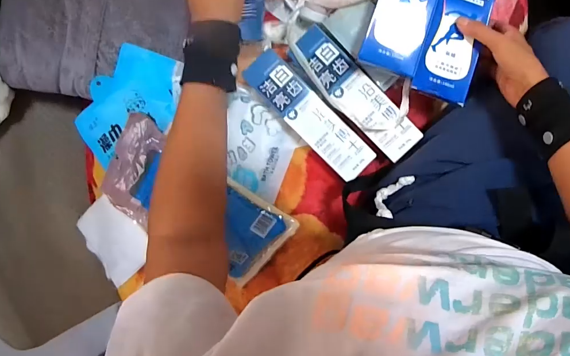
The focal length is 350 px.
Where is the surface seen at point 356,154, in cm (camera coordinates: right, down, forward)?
(8.3, -2.7, 40.6)

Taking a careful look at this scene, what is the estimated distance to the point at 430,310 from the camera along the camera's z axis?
0.581 feet

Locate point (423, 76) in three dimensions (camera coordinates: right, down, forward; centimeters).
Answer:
(14.0, -10.3, 33.2)

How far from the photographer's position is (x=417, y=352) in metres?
0.16

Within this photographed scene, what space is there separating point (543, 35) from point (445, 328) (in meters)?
0.35

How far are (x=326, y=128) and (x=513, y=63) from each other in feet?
0.72

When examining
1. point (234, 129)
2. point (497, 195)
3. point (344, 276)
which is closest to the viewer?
point (344, 276)

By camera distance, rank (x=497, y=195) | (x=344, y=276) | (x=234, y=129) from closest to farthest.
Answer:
(x=344, y=276), (x=497, y=195), (x=234, y=129)

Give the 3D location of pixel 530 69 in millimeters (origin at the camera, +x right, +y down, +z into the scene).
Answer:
(225, -98, 258)

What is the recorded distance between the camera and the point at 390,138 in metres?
0.39

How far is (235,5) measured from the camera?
296 mm

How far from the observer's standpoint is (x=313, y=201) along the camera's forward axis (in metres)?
0.47

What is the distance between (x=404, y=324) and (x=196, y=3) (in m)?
0.31

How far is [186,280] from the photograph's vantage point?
0.801 feet

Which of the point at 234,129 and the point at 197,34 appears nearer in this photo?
the point at 197,34

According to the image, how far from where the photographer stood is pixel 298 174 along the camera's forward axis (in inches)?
18.33

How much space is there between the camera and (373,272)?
204 mm

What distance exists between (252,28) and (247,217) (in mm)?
246

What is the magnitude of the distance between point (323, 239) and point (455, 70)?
28.8 cm

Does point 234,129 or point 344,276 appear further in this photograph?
point 234,129

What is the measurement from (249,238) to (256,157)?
0.12 meters

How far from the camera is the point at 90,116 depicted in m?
0.44
